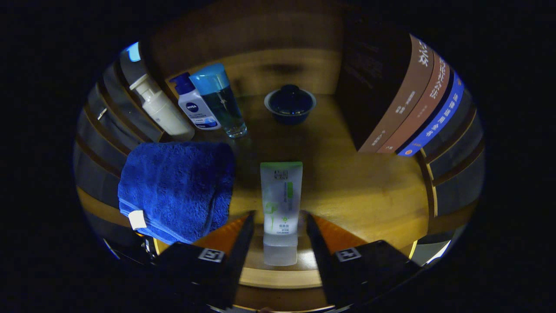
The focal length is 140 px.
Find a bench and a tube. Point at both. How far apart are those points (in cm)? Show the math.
Bench: at (347, 183), depth ~ 17.6 cm
Tube: at (280, 204), depth ~ 15.8 cm
Difference across the image ~ 9.3 cm
Depth difference = 17.6 - 15.8 = 1.8 cm
Straight-line distance = sqrt(difference across the image**2 + depth difference**2) = sqrt(9.3**2 + 1.8**2) = 9.5 cm
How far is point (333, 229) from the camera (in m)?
0.105
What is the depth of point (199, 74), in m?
0.100
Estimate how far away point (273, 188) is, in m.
0.167
